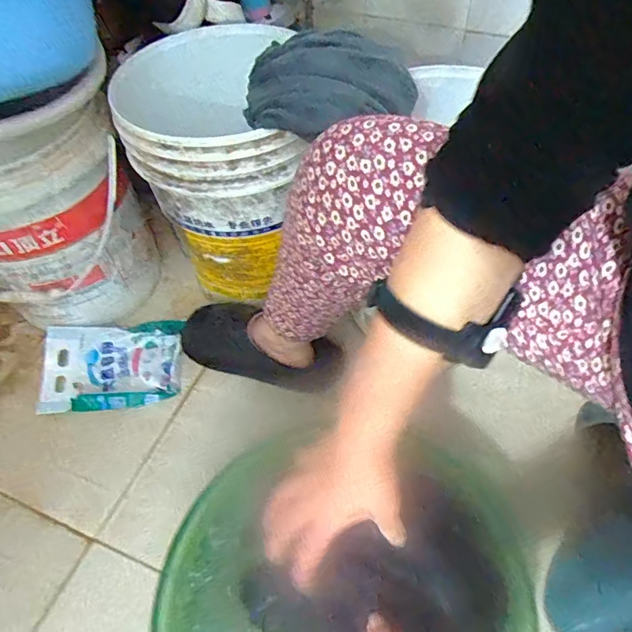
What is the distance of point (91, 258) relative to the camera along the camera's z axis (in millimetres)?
777

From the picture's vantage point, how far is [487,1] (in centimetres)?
83.4

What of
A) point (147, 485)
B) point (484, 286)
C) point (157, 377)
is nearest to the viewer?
point (484, 286)

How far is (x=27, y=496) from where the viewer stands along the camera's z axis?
725 mm

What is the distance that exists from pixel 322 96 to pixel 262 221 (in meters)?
0.21

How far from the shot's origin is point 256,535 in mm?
562

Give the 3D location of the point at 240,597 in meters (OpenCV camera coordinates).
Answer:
(-0.079, 0.295, 0.530)

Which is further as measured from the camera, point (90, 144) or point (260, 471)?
point (90, 144)

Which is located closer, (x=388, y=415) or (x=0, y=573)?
(x=388, y=415)

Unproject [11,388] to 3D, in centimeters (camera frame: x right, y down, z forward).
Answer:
(-49.5, 11.8, 82.9)

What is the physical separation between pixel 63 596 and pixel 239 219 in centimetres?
53.4

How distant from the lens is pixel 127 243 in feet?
2.69

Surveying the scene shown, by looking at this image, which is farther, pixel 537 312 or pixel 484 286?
pixel 537 312

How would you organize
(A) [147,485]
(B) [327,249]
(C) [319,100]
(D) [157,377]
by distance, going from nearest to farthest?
1. (B) [327,249]
2. (C) [319,100]
3. (A) [147,485]
4. (D) [157,377]

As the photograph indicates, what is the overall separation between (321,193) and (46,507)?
2.001 feet

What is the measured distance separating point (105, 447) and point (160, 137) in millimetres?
459

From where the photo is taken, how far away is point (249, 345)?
2.501 ft

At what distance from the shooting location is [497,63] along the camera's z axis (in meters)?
0.27

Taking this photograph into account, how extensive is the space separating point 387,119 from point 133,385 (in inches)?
23.79

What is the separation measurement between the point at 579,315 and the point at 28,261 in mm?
719

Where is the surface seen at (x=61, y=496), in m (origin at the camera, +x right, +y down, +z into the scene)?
(-0.357, 0.253, 0.718)

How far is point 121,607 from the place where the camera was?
2.073 ft

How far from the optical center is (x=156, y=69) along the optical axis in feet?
2.43
